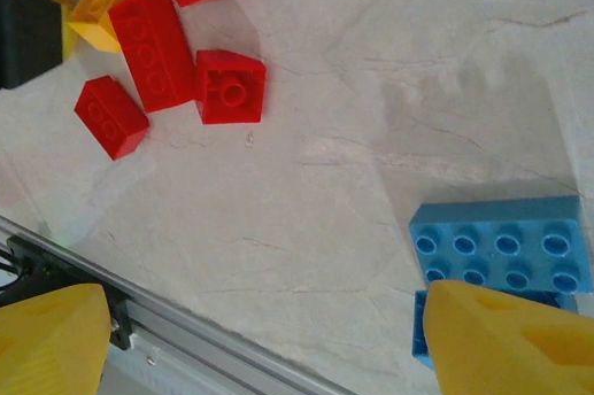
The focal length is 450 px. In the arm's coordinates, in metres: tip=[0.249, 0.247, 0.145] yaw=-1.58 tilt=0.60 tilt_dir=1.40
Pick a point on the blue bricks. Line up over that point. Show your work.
Blue bricks: pixel (499, 244)
Spot straight below the gripper: (435, 121)
Gap right in the picture ≈ 0.034 m
Gap up in the picture ≈ -0.039 m
Picture right, in the arm's axes = (cos(yaw), sin(yaw)) = (cos(-1.58), sin(-1.58)) = (-0.009, -1.000)
Picture up, in the arm's axes = (-sin(yaw), cos(yaw)) = (1.000, -0.009)
Move = gap right × picture right + gap up × picture up = 0.034 × (-0.009, -1.000) + (-0.039) × (1.000, -0.009) = (-0.039, -0.034) m
New position = tip + move = (0.249, 0.247) + (-0.039, -0.034) = (0.210, 0.213) m
Length of the move = √((-0.039)² + (-0.034)²) = 0.052 m
Lined up before moving (within 0.02 m)? 0.052 ≥ 0.02, so no
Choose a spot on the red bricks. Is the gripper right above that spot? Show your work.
Red bricks: pixel (154, 48)
Spot straight below the gripper: (435, 121)
Gap right in the picture ≈ -0.149 m
Gap up in the picture ≈ 0.022 m
Picture right, in the arm's axes = (cos(yaw), sin(yaw)) = (cos(-1.58), sin(-1.58)) = (-0.009, -1.000)
Picture up, in the arm's axes = (-sin(yaw), cos(yaw)) = (1.000, -0.009)
Move = gap right × picture right + gap up × picture up = -0.149 × (-0.009, -1.000) + 0.022 × (1.000, -0.009) = (0.023, 0.149) m
New position = tip + move = (0.249, 0.247) + (0.023, 0.149) = (0.272, 0.396) m
Length of the move = √(0.023² + 0.149²) = 0.151 m
Lined up (within 0.02 m)? 0.151 ≥ 0.02, so no
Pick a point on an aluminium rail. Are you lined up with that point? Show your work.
Aluminium rail: pixel (240, 365)
Spot straight below the gripper: (435, 121)
Gap right in the picture ≈ -0.122 m
Gap up in the picture ≈ -0.227 m
Picture right, in the arm's axes = (cos(yaw), sin(yaw)) = (cos(-1.58), sin(-1.58)) = (-0.009, -1.000)
Picture up, in the arm's axes = (-sin(yaw), cos(yaw)) = (1.000, -0.009)
Move = gap right × picture right + gap up × picture up = -0.122 × (-0.009, -1.000) + (-0.227) × (1.000, -0.009) = (-0.226, 0.124) m
New position = tip + move = (0.249, 0.247) + (-0.226, 0.124) = (0.023, 0.371) m
Length of the move = √((-0.226)² + 0.124²) = 0.258 m
Lined up (within 0.02 m)? 0.258 ≥ 0.02, so no
